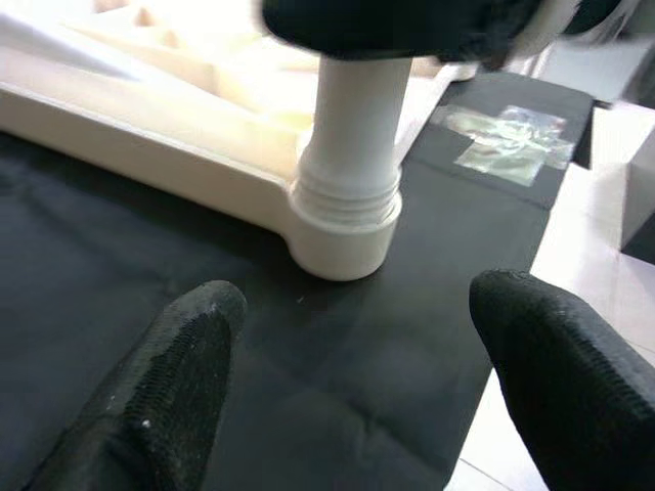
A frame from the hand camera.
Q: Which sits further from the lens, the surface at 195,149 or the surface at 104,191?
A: The surface at 104,191
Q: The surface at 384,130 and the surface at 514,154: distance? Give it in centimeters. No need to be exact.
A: Roughly 24 centimetres
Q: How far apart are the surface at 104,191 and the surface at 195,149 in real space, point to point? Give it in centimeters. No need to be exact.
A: Roughly 9 centimetres
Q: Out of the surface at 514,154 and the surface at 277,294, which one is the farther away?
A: The surface at 514,154
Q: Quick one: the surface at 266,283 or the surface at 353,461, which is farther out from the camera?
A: The surface at 266,283
